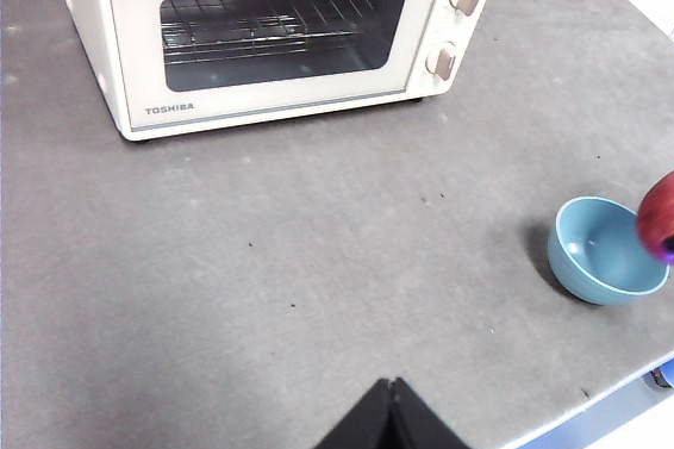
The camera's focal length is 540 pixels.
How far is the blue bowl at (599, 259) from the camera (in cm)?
54.5
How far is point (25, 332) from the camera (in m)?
0.39
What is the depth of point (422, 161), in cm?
60.5
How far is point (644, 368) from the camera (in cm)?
53.2
